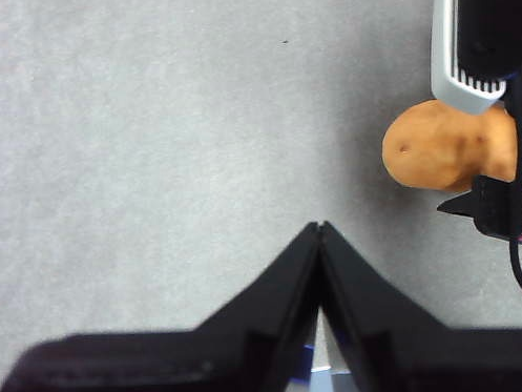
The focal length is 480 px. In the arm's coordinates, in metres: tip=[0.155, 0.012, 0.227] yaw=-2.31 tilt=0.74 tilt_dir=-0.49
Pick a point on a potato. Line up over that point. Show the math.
Potato: pixel (436, 146)
Going straight down, the gripper lands at: (394, 295)
Offset right in the image ≈ 0.036 m
Offset up in the image ≈ 0.083 m
Image right, in the arm's axes = (cos(yaw), sin(yaw)) = (cos(-2.31), sin(-2.31)) = (-0.674, -0.739)
Image up, in the arm's axes = (-sin(yaw), cos(yaw)) = (0.739, -0.674)
Move = offset right · image right + offset up · image up = 0.036 · (-0.674, -0.739) + 0.083 · (0.739, -0.674) = (0.037, -0.083) m
Target = tip + move = (0.155, 0.012) + (0.037, -0.083) = (0.192, -0.071) m
Distance to move = √(0.037² + (-0.083)²) = 0.091 m
Lined up before moving (within 0.02 m)? 0.091 ≥ 0.02, so no
